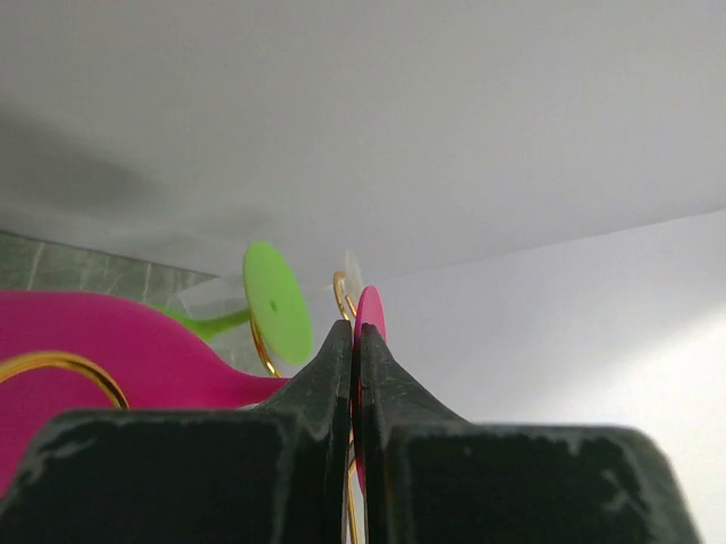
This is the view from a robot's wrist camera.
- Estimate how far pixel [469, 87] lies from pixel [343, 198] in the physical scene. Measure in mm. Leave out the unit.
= 197
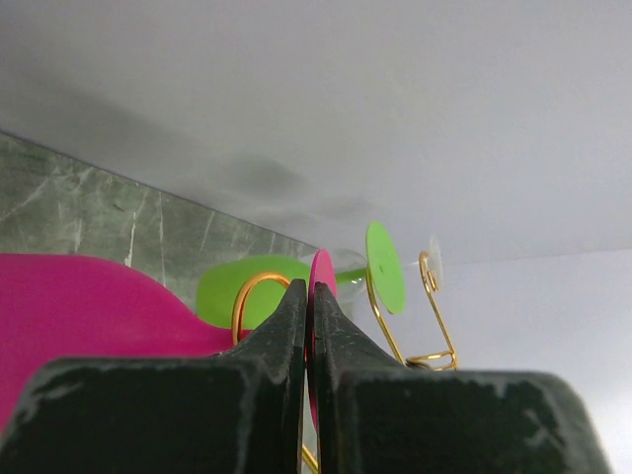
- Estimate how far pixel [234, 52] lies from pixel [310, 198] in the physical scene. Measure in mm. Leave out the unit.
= 285
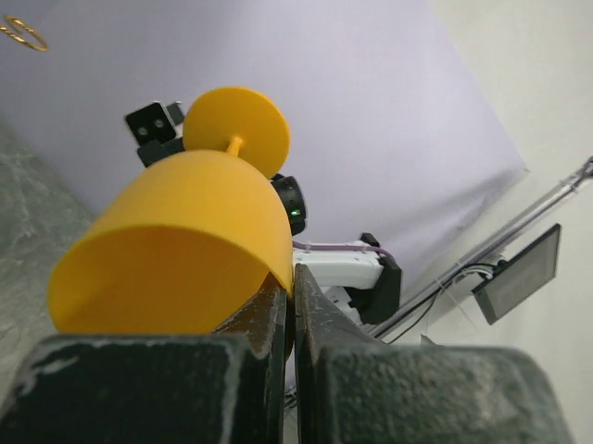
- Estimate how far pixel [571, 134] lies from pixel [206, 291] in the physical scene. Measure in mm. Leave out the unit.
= 1071
